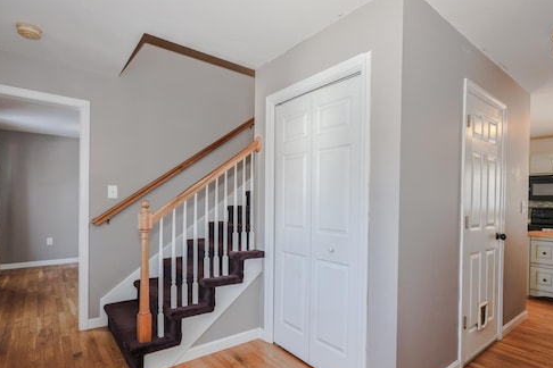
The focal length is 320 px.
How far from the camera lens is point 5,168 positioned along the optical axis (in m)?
5.31

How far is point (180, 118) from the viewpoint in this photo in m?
3.50

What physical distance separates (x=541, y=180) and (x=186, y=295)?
17.2 feet

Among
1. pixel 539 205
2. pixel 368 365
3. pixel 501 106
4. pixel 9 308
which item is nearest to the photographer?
pixel 368 365

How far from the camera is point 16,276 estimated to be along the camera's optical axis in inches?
186

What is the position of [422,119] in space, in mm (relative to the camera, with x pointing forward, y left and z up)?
(1811, -835, 362)

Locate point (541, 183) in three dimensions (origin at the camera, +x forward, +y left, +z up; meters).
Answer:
(4.63, -3.95, 0.00)

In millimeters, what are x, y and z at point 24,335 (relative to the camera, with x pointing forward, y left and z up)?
(2674, 2129, -1291)

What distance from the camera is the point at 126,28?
2.25m

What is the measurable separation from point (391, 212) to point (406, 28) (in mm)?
975

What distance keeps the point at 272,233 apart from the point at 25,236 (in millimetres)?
5049

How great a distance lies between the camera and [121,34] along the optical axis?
2333 mm

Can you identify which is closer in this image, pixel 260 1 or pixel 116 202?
pixel 260 1

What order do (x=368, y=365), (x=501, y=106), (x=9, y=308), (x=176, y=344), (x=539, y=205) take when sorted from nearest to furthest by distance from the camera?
(x=368, y=365)
(x=176, y=344)
(x=501, y=106)
(x=9, y=308)
(x=539, y=205)

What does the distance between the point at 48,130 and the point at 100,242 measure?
3451 mm

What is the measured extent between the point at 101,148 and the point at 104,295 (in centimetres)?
137

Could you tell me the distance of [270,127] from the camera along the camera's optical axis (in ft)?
8.55

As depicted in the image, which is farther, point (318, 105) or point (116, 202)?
point (116, 202)

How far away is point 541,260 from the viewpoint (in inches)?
145

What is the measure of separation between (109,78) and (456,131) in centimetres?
301

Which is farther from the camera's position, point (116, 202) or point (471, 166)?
point (116, 202)

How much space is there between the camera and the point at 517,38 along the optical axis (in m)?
2.20

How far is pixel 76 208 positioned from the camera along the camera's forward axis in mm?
5848
